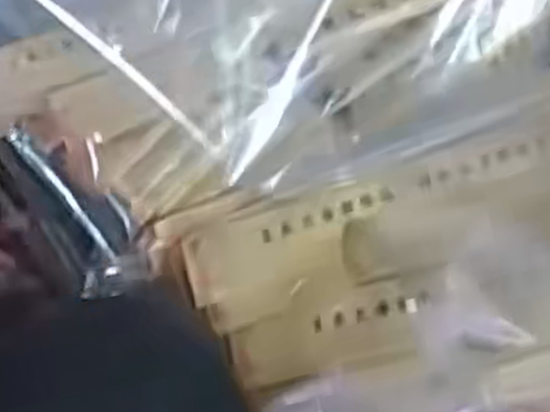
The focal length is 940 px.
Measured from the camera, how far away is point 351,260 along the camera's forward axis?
354 mm

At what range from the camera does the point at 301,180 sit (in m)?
0.375

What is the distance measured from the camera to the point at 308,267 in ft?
1.163

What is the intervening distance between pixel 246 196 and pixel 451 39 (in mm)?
115

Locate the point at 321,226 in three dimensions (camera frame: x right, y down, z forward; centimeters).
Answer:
(1.8, 0.8, 35.9)

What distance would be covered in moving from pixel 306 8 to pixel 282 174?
0.074 metres

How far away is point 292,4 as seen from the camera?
0.399 meters

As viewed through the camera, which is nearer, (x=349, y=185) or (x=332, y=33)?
(x=349, y=185)

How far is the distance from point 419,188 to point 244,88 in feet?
0.282

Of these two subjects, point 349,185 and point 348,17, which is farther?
point 348,17

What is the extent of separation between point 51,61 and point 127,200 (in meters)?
0.073

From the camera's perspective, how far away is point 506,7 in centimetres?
40.5

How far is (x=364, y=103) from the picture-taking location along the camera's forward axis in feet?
1.300

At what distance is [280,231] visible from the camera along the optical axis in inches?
14.21

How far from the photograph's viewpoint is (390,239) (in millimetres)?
356

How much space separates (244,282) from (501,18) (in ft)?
0.537

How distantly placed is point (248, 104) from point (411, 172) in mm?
76

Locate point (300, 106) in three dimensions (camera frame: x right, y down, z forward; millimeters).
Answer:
(11, -42, 395)

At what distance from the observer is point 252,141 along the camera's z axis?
0.388 metres

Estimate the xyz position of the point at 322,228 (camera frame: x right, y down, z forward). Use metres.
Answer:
(0.018, 0.009, 0.359)
